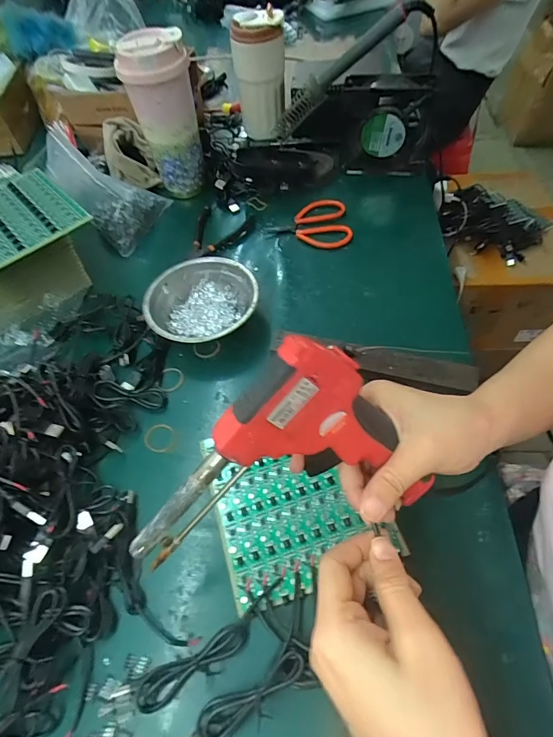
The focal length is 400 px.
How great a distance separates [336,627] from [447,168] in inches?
52.01

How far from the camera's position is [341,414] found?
0.238m

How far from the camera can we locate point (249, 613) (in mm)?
304

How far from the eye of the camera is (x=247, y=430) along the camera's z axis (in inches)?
8.80

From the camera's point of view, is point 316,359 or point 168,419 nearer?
point 316,359

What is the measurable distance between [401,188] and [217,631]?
594 millimetres

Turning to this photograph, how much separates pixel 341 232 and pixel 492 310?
571 millimetres

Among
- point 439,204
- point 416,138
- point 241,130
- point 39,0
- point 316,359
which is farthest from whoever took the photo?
point 39,0

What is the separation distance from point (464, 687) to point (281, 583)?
0.161 meters

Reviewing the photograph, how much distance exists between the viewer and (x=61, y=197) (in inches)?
17.81

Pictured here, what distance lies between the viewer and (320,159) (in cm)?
61.4

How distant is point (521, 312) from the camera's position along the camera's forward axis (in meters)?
0.929

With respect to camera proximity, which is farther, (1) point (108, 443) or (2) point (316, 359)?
(1) point (108, 443)

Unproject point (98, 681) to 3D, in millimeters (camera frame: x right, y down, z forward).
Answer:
(-130, 228, 289)

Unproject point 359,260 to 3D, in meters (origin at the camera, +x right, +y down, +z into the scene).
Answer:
(0.107, -0.139, 0.508)

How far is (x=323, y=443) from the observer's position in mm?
243

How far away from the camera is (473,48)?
0.900 metres

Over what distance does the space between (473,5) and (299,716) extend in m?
1.122

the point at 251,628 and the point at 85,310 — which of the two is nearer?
the point at 251,628

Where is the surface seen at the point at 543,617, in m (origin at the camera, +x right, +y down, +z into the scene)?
(0.206, 0.192, 0.306)

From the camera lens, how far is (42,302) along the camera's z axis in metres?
0.486

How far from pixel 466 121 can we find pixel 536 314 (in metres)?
0.560

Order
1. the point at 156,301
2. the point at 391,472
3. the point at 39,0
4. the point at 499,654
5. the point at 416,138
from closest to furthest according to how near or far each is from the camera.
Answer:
the point at 391,472, the point at 499,654, the point at 156,301, the point at 416,138, the point at 39,0
